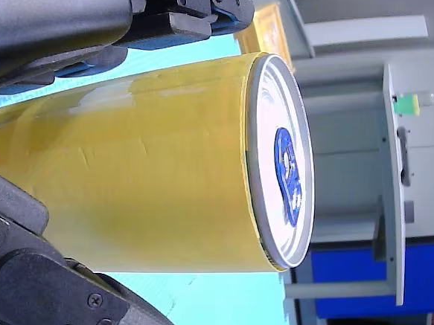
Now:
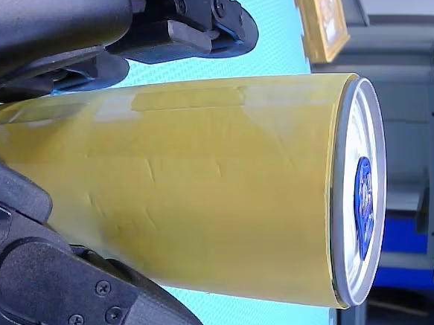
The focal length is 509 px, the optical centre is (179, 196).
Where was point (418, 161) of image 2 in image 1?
[372, 190]
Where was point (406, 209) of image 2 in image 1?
[362, 239]
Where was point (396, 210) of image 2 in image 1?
[352, 241]
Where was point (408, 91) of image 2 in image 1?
[357, 120]
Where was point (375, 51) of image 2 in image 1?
[322, 83]
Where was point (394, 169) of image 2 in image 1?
[346, 199]
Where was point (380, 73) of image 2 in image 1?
[328, 103]
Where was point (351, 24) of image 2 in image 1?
[297, 58]
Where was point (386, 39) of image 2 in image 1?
[333, 69]
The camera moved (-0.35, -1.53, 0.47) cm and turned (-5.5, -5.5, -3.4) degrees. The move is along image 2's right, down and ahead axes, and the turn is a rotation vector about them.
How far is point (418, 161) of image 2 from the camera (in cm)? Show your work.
Same point in image 1: (372, 190)
Lens distortion: too large to triangulate
Depth by eye ≈ 216.6 cm
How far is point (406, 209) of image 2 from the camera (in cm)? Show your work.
Same point in image 1: (362, 239)
Lens distortion: too large to triangulate
Depth by eye ≈ 230.1 cm
